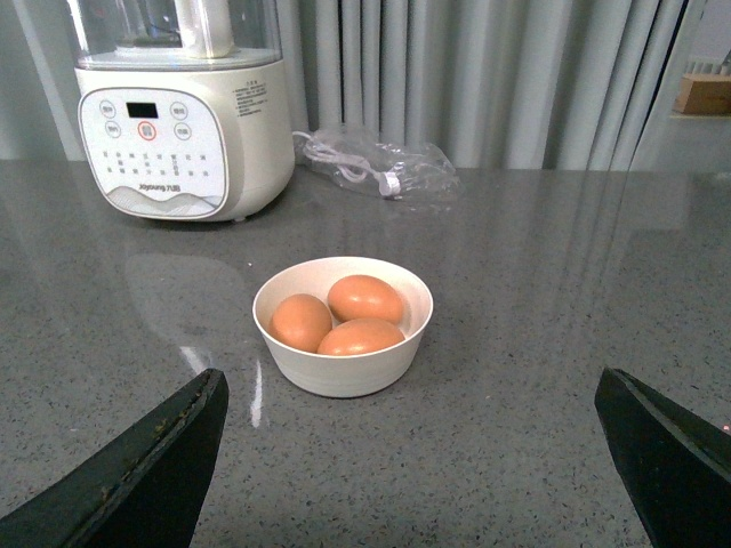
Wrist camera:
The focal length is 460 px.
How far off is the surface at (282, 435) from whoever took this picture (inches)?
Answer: 10 in.
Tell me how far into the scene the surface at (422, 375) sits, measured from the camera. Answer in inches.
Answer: 12 in.
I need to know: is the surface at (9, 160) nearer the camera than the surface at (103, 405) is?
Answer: No.
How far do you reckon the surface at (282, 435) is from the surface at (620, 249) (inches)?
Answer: 16 in.
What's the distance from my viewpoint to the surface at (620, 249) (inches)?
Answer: 19 in.
